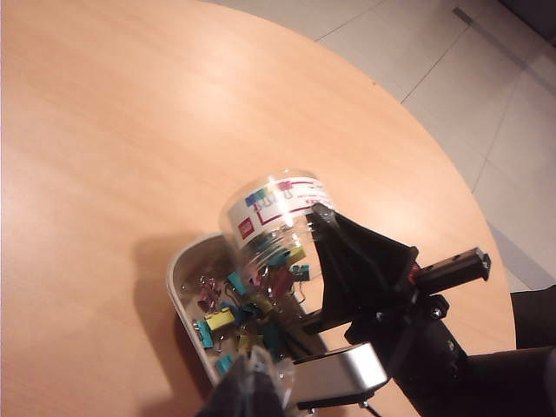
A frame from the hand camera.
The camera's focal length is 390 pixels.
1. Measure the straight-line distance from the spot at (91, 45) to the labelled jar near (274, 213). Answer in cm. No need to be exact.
Best guess: 41 cm.
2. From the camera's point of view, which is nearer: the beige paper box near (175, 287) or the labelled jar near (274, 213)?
The labelled jar is closer.
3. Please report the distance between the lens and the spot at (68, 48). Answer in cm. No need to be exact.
It's about 51 cm away.
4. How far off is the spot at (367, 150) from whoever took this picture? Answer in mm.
Roughly 657 mm from the viewpoint.
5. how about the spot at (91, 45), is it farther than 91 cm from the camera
no
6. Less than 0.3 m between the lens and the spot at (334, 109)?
no
